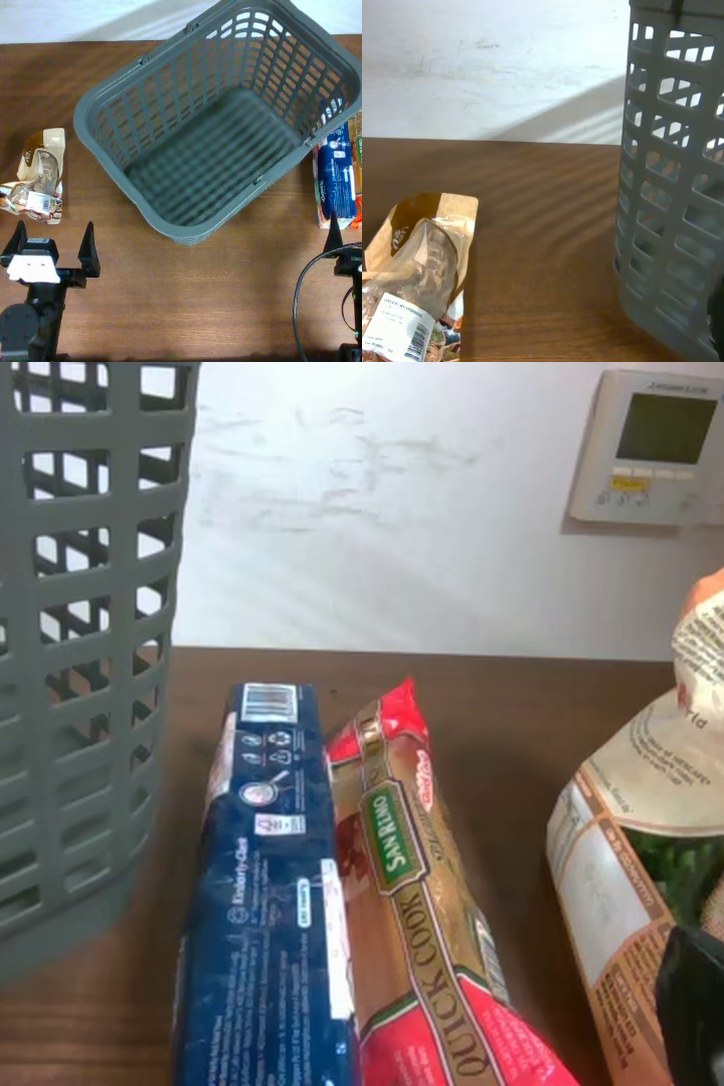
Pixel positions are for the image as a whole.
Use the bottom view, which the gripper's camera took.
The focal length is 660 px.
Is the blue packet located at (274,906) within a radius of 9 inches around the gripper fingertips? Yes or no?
yes

